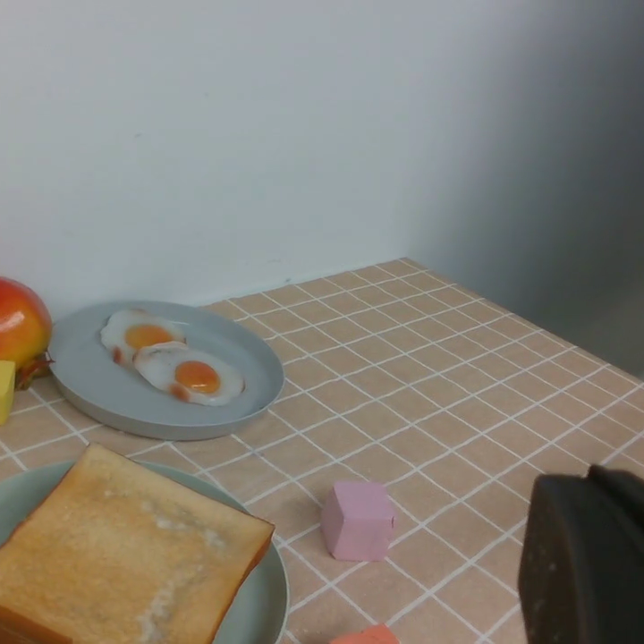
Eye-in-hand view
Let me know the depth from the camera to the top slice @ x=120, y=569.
~16.4 inches
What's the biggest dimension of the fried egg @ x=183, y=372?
~3.5 inches
